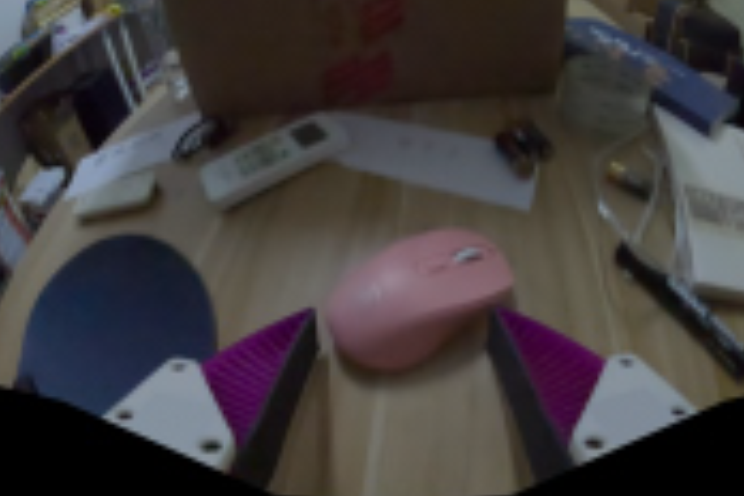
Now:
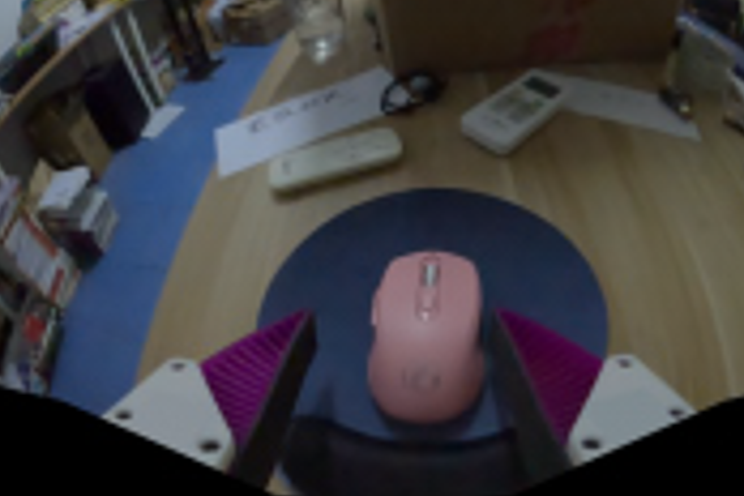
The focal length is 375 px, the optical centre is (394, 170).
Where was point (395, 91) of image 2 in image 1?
[191, 135]
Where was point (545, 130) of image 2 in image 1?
[288, 185]
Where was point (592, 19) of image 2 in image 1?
[407, 46]
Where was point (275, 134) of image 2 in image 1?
[106, 168]
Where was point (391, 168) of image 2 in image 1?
[140, 212]
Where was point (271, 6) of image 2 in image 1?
hidden
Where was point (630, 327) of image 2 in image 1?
hidden
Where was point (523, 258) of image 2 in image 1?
[164, 318]
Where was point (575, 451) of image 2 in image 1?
on the gripper
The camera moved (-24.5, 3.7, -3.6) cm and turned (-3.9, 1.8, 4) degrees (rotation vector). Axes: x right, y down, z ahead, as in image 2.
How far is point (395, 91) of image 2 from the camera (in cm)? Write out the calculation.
Match in image 1: (191, 135)
Lens distortion: too large to triangulate
Depth by eye ≈ 41.1 cm
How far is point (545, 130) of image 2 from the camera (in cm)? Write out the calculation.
Match in image 1: (288, 185)
Lens distortion: too large to triangulate
Depth by eye ≈ 34.1 cm
